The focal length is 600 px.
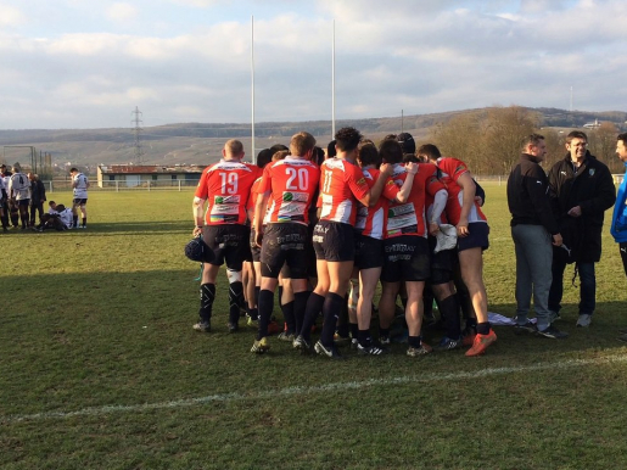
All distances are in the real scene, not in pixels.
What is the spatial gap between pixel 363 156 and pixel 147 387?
108 inches

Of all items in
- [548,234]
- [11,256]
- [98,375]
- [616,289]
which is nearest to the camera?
[98,375]

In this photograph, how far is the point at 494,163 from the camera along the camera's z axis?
78757mm

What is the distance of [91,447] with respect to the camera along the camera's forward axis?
150 inches

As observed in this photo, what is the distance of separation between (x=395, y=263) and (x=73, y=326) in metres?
3.71

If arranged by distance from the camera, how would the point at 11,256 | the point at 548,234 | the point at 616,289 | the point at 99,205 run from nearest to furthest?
the point at 548,234 → the point at 616,289 → the point at 11,256 → the point at 99,205

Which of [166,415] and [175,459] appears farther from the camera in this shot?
[166,415]

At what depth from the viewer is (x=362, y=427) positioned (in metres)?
3.99

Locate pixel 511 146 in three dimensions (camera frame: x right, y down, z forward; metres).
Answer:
(25.86, -11.50, 77.68)

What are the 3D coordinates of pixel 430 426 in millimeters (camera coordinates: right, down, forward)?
(780, 1277, 3994)

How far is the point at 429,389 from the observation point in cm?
470

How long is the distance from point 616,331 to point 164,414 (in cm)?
471

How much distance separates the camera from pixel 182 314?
7.40m

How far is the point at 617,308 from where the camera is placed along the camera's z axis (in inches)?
289

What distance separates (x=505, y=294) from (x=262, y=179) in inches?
167

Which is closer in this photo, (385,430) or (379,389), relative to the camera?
(385,430)

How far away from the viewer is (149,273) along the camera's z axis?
10470 mm

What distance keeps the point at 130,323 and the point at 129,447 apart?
3.33 m

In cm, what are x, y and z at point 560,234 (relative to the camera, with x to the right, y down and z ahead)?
(268, -1, 644)

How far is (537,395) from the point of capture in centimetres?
451

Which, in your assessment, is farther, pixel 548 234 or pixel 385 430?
pixel 548 234

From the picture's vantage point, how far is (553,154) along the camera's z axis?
72592 mm

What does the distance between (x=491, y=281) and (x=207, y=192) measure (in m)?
4.88
